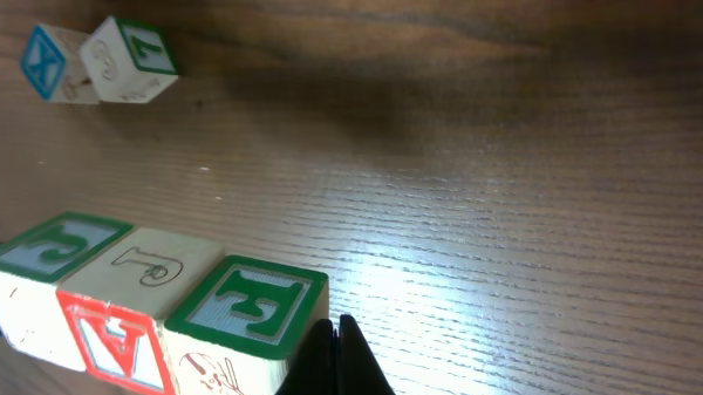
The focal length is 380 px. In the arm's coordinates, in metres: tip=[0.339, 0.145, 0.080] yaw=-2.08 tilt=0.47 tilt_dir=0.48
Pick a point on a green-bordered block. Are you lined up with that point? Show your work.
Green-bordered block: at (19, 273)
Spot straight below the gripper: (401, 254)
Error right in the picture ≈ -0.073 m
Error up in the picture ≈ 0.018 m (measured in the arm's xy plane; from this camera angle, the point appears below the landing spot)
Picture right, in the arm's axes = (cos(yaw), sin(yaw)) = (cos(-2.08), sin(-2.08)) = (-0.487, -0.873)
Picture up, in the arm's axes = (-sin(yaw), cos(yaw)) = (0.873, -0.487)
Move = error right × picture right + error up × picture up = -0.073 × (-0.487, -0.873) + 0.018 × (0.873, -0.487) = (0.051, 0.055) m
Target = tip + move = (0.339, 0.145) + (0.051, 0.055) = (0.390, 0.200) m
Distance to move = √(0.051² + 0.055²) = 0.075 m
Lined up (within 0.02 m)? 0.075 ≥ 0.02, so no
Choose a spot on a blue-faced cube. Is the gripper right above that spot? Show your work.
Blue-faced cube: at (53, 68)
Spot straight below the gripper: (401, 254)
Error right in the picture ≈ -0.181 m
Error up in the picture ≈ 0.089 m
Picture right, in the arm's axes = (cos(yaw), sin(yaw)) = (cos(-2.08), sin(-2.08)) = (-0.487, -0.873)
Picture up, in the arm's axes = (-sin(yaw), cos(yaw)) = (0.873, -0.487)
Move = error right × picture right + error up × picture up = -0.181 × (-0.487, -0.873) + 0.089 × (0.873, -0.487) = (0.166, 0.115) m
Target = tip + move = (0.339, 0.145) + (0.166, 0.115) = (0.505, 0.260) m
Distance to move = √(0.166² + 0.115²) = 0.202 m
Lined up (within 0.02 m)? 0.202 ≥ 0.02, so no
